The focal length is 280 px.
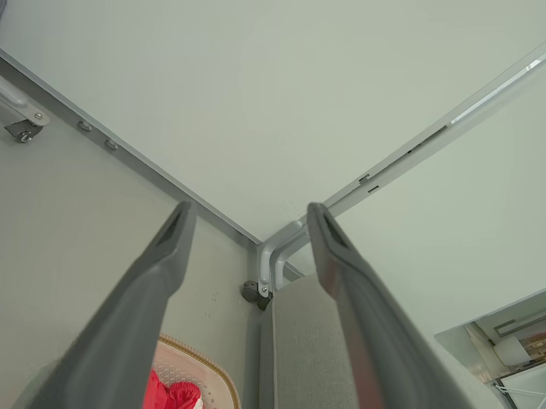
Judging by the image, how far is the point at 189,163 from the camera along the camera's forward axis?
2.575 feet

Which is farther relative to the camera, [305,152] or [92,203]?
[305,152]

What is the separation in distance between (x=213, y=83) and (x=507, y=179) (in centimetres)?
90.2

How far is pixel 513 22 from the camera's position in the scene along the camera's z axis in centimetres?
62.5

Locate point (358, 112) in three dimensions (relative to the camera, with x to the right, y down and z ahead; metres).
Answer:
(0.217, -0.237, 0.730)

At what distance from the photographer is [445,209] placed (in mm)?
943

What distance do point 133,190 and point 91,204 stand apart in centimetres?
14.1

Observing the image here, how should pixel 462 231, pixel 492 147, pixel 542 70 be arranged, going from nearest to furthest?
1. pixel 542 70
2. pixel 492 147
3. pixel 462 231

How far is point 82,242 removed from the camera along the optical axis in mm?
561

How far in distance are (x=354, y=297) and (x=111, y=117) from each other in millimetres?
796

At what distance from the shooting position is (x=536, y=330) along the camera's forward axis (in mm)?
4036

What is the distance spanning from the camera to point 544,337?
396.0cm

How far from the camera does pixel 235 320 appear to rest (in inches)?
30.88

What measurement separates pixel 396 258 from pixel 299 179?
51.3cm

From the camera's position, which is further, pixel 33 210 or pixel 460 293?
pixel 460 293

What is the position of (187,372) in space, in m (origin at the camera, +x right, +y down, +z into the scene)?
(-0.152, 0.300, 0.487)

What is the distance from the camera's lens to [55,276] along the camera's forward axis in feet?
1.597

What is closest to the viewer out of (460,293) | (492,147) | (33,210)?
(33,210)

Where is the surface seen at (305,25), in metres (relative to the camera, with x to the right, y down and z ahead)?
(0.072, -0.391, 0.598)

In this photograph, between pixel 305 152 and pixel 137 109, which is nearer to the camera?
pixel 137 109

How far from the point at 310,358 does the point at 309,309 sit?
11.1 cm

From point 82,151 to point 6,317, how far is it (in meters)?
0.447

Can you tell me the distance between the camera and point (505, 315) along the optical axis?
3.991 meters
